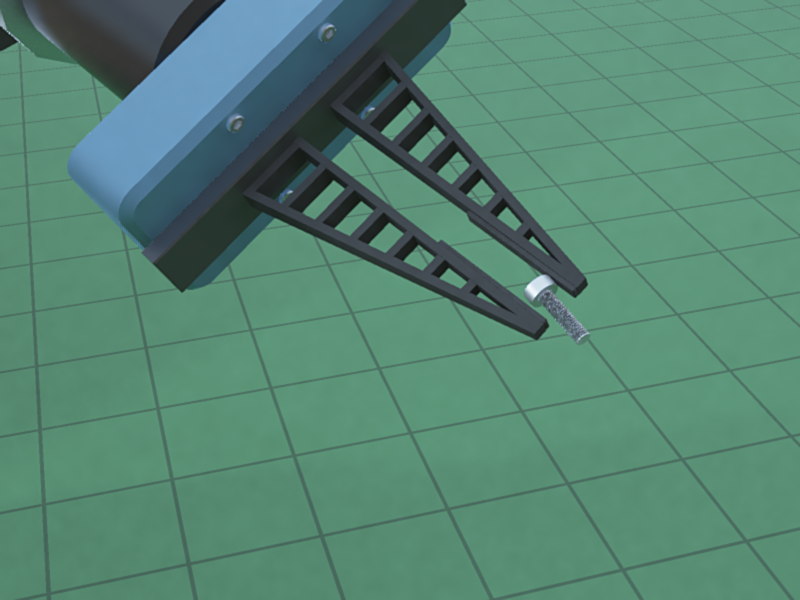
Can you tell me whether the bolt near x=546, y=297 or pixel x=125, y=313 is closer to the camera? the bolt near x=546, y=297
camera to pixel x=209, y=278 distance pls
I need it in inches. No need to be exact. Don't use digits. thirteen inches
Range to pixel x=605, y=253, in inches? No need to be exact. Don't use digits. twenty-five inches
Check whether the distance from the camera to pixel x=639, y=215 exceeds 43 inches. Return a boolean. false
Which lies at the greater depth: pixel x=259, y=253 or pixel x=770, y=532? pixel x=259, y=253
